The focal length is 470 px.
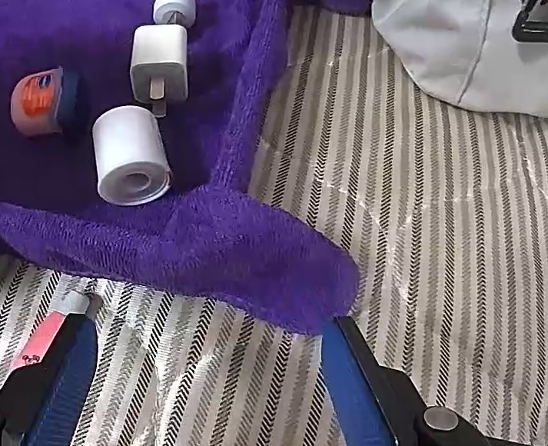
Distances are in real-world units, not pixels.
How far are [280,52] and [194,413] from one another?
0.165 m

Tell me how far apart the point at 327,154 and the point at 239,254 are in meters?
0.088

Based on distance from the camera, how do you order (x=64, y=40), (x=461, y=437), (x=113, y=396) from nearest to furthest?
(x=461, y=437)
(x=113, y=396)
(x=64, y=40)

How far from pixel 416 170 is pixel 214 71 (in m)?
0.111

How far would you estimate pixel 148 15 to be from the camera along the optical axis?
0.250m

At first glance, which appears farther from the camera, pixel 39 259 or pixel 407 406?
pixel 39 259

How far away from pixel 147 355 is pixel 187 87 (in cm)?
13.0

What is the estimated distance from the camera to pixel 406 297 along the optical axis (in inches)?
7.39

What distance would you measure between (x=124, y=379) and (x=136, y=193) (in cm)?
7.3

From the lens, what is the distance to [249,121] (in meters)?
0.179

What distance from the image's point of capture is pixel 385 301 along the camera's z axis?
0.186 metres

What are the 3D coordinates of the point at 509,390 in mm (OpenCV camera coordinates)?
(99, 69, 170)

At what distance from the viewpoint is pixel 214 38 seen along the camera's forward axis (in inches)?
9.52

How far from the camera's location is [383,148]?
8.77 inches

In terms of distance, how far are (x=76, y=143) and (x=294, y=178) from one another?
0.333 feet

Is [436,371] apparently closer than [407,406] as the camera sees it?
No

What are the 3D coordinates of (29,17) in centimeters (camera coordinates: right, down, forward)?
(-15.0, -13.0, 24.7)

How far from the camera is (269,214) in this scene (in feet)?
0.499

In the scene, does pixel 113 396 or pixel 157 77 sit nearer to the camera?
pixel 113 396

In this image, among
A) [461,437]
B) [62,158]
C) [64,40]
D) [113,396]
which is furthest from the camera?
[64,40]

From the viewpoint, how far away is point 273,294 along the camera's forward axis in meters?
0.166

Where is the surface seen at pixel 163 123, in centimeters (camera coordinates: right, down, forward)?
(-5.1, -4.6, 21.2)

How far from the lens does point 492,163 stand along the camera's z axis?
0.225 m
